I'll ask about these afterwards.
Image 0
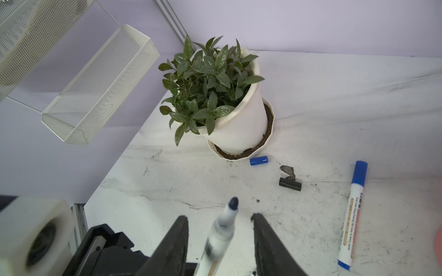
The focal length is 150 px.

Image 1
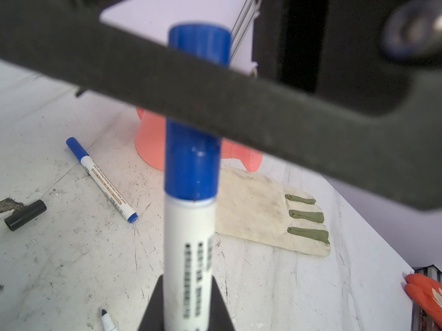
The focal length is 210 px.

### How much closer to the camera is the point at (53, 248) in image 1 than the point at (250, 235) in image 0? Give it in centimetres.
7.5 centimeters

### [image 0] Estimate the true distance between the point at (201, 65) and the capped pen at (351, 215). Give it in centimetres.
about 27.6 centimeters

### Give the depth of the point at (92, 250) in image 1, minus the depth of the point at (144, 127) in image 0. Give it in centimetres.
-37.5 centimeters

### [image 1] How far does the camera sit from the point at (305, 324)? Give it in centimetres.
about 29.8 centimeters

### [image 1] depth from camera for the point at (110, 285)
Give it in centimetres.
about 20.2 centimeters

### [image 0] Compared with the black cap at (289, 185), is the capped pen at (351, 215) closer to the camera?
yes

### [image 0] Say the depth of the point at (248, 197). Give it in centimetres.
about 29.5 centimeters

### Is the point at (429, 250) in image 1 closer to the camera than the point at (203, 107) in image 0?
no

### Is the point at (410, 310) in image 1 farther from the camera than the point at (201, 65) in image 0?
yes

